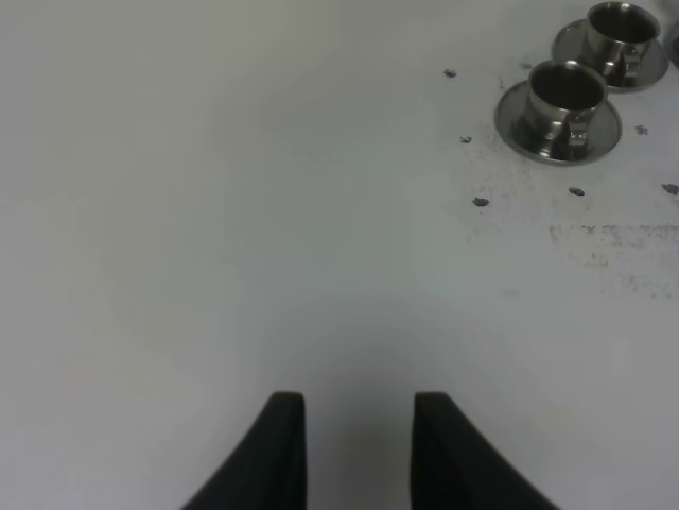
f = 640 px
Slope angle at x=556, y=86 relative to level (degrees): 17
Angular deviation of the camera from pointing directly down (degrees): 35
